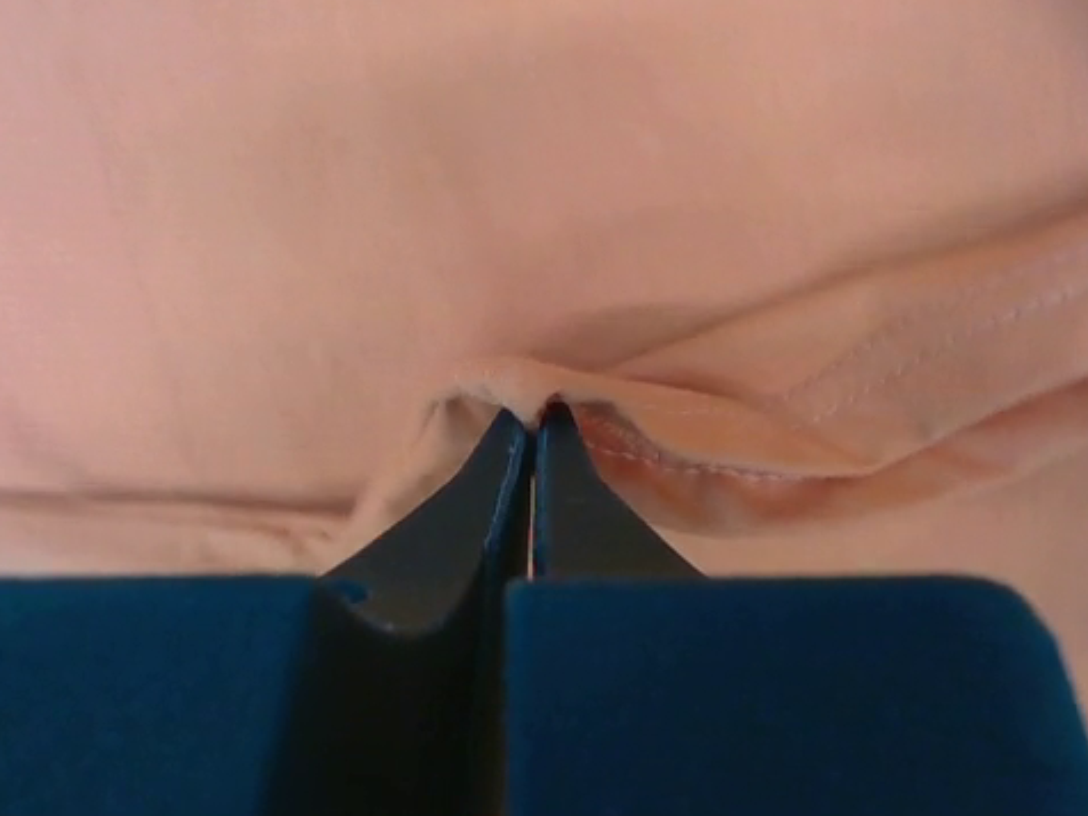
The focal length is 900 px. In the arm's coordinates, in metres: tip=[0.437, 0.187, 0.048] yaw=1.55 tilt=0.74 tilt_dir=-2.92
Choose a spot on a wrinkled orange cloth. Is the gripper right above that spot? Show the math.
Wrinkled orange cloth: at (810, 117)
Where the gripper would land: (561, 393)
Offset right in the image ~ 0.044 m
Offset up in the image ~ 0.050 m
Image right, in the arm's axes = (cos(yaw), sin(yaw)) = (cos(1.55), sin(1.55)) = (0.021, 1.000)
Image up, in the arm's axes = (-sin(yaw), cos(yaw)) = (-1.000, 0.021)
Move = offset right * image right + offset up * image up = 0.044 * (0.021, 1.000) + 0.050 * (-1.000, 0.021) = (-0.049, 0.045) m
New position = tip + move = (0.437, 0.187) + (-0.049, 0.045) = (0.388, 0.232) m
Length of the move = sqrt((-0.049)**2 + 0.045**2) = 0.067 m
Lined up (within 0.02 m)? 0.067 >= 0.02, so no
